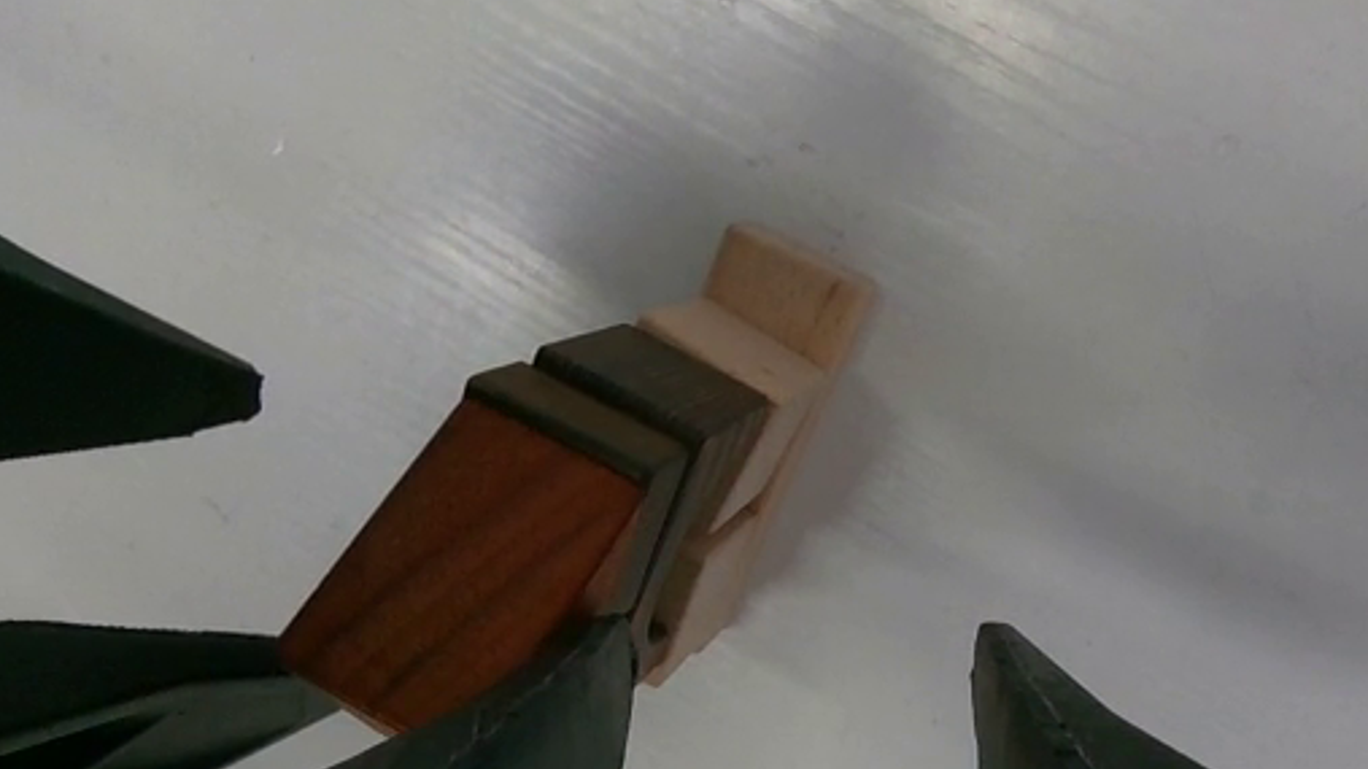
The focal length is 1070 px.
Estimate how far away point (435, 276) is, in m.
0.241
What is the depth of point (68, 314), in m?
0.145
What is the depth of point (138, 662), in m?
0.120
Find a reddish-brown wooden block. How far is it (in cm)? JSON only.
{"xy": [495, 532], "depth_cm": 13.7}
